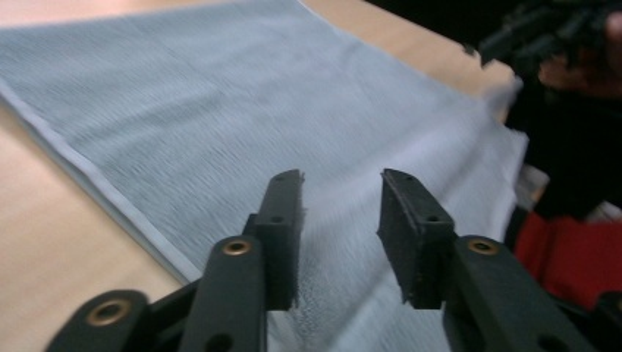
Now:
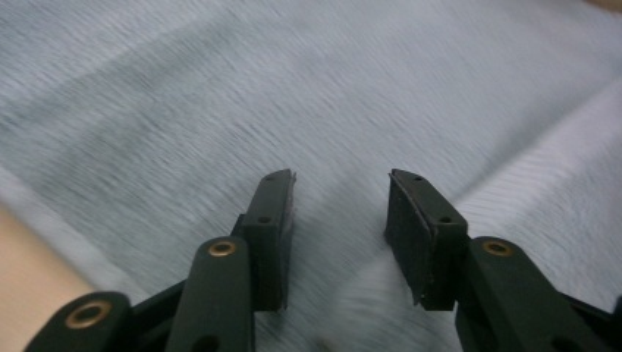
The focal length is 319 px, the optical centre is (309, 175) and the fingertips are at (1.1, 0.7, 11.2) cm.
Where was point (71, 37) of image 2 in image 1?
[124, 99]
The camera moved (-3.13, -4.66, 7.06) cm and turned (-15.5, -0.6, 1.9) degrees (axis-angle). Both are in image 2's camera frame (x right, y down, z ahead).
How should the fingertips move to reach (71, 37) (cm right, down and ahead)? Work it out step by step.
In image 1: (124, 99)
Lens distortion: small
With the camera's turn undone = (124, 99) rotated by (15.5, 0.6, -1.9) degrees = (105, 7)
Shift in x = 105 - 71 = 34 px
Pixels from centre = 105 - 309 = -204 px
Depth = (focal length · move right - pixels from centre · move ahead) / shift = (319 · (-3.13) - (-204) · 7.06) / 34 = (-998.47 - (-1440.24)) / 34 = 441.77 / 34 = 13.0 cm
Right of the camera = (x - centre x) · depth / focal length = (71 - 309) · 13.0 / 319 = -9.7 cm
Down from the camera = (y - centre y) · depth / focal length = (37 - 175) · 13.0 / 319 = -5.6 cm
From the fingertips = (right, down, depth) - fingertips = (-9.7, -5.6, 13.0) - (1.1, 0.7, 11.2) = (-10.8, -6.3, 1.8) cm
Between the fingers? no
